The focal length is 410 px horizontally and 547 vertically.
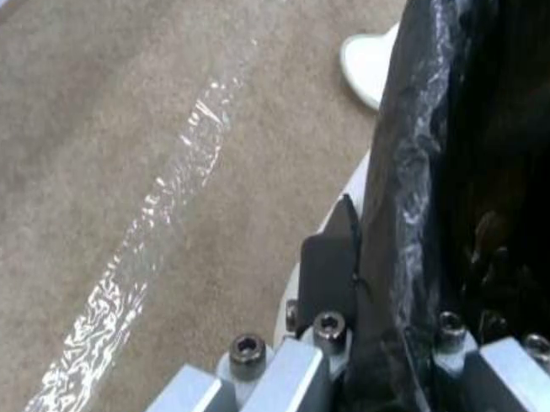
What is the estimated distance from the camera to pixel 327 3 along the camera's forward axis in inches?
24.27

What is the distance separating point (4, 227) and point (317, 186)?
323 millimetres

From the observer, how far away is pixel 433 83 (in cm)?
10.9

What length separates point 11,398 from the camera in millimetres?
377

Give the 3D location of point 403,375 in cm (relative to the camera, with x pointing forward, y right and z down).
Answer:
(8.2, 2.7, 2.7)

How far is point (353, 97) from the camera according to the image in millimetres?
559

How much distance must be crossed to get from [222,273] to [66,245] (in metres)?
0.154

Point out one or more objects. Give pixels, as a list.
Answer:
- black bag (511, 136)

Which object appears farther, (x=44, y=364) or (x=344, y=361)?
(x=44, y=364)

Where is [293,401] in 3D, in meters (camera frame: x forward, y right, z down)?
(0.077, 0.004, 0.028)

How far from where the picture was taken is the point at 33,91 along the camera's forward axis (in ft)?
1.617

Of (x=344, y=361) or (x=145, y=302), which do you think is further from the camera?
(x=145, y=302)

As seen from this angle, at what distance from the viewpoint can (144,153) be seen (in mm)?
486

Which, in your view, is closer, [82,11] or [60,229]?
[60,229]

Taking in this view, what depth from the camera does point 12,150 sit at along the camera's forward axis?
0.463 m

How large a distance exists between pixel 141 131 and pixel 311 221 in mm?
210

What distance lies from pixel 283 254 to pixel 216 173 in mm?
106

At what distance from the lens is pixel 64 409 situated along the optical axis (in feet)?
1.239
